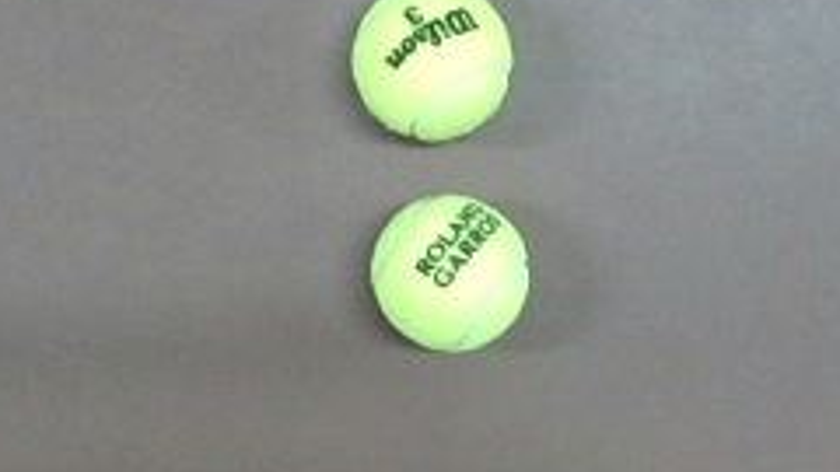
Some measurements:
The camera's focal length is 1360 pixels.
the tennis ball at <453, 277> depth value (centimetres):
57.0
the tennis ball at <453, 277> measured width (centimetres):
6.6
